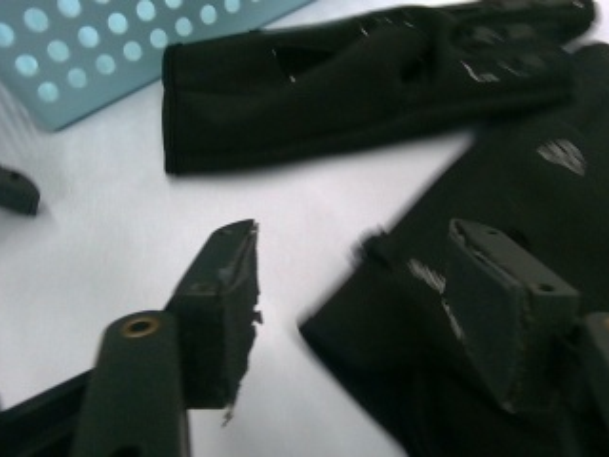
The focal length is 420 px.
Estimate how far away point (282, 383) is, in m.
0.140
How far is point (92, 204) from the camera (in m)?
0.187
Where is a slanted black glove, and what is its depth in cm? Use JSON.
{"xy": [362, 86], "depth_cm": 18.1}
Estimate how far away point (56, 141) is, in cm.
21.0
